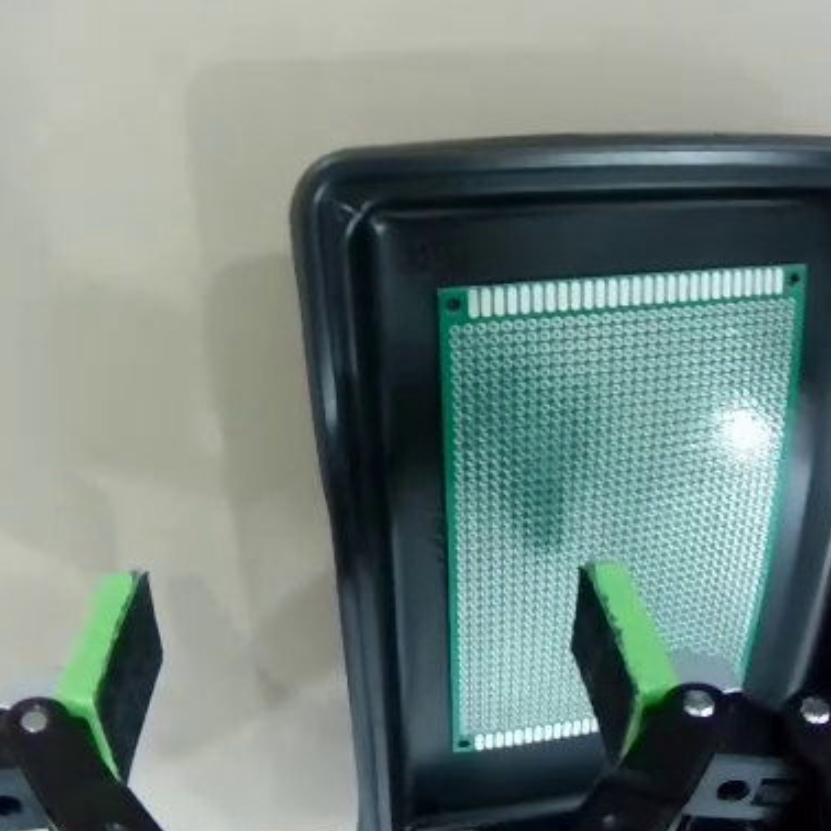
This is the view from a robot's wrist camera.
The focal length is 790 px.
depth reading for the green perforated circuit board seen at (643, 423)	16 centimeters
